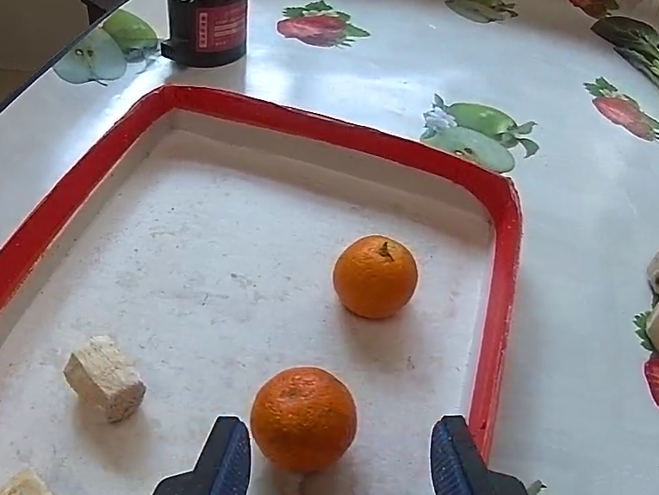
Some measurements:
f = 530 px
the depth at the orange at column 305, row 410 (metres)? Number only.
0.169
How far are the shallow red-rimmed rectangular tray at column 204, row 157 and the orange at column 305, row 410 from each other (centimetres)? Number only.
17.1
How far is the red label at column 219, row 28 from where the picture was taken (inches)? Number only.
12.8
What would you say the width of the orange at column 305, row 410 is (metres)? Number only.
0.035
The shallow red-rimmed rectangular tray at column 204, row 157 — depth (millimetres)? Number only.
281
